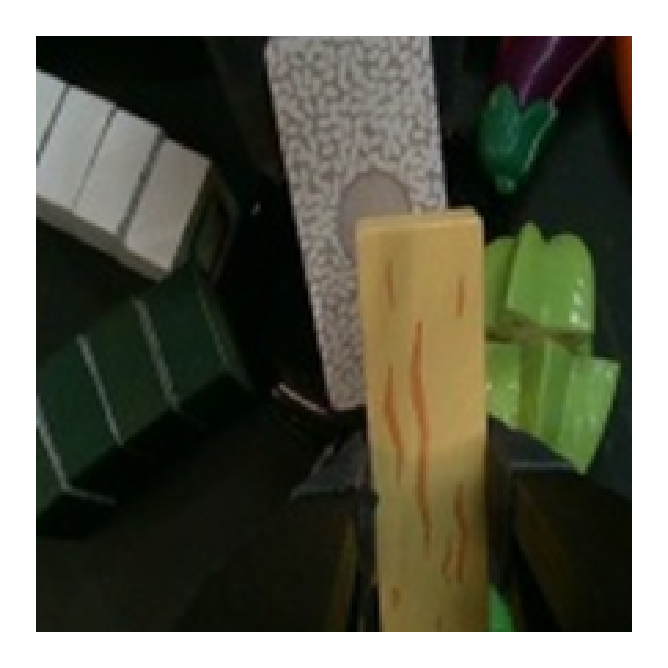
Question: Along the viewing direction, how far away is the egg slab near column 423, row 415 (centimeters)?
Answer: Approximately 12.6 cm

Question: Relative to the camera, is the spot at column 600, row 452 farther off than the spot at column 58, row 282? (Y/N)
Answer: N

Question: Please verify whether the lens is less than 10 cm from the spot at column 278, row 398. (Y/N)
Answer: N

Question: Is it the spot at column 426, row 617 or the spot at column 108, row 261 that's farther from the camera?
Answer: The spot at column 108, row 261

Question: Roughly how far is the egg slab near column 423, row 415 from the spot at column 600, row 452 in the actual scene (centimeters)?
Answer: Approximately 14.9 cm

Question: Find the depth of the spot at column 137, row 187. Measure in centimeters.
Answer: Approximately 26.4 cm

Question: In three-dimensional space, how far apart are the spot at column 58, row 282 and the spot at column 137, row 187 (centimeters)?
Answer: Approximately 6.6 cm

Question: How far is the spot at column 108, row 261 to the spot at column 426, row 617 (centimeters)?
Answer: Approximately 21.8 cm

